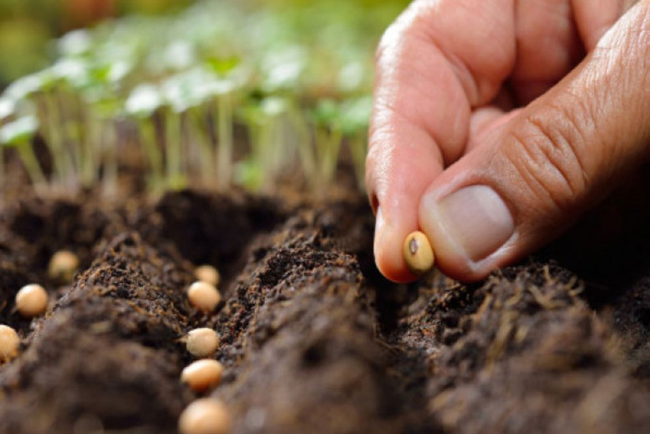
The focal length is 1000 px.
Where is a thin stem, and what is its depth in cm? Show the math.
Location: (225, 140)
Edges: (223, 187), (226, 94)
Apparent size = √((226 − 223)² + (187 − 94)²) = 93 px
True size ≈ 2.8 cm
Depth = focal length × true size / apparent size = 1000 × 2.8 / 93 = 30.1 cm
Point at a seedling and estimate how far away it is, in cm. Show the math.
Location: (225, 110)
Edges: (223, 187), (225, 56)
Apparent size = √((225 − 223)² + (187 − 56)²) = 131 px
True size ≈ 3.8 cm
Depth = focal length × true size / apparent size = 1000 × 3.8 / 131 = 29.0 cm
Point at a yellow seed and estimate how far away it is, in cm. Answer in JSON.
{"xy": [418, 253], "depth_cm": 19.4}
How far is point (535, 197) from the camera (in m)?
0.187
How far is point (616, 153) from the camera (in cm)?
18.7
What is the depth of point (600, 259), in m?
0.219
